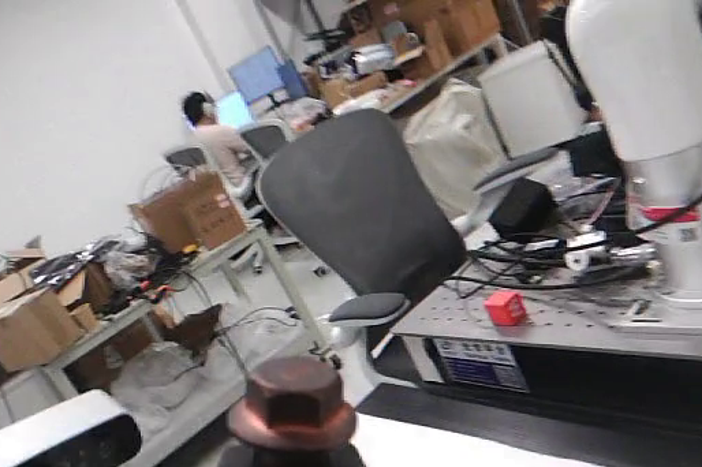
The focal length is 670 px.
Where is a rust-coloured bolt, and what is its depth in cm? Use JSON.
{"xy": [292, 408], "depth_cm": 9.6}
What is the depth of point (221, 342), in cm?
255.3
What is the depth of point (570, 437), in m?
0.597
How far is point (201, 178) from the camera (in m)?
2.312
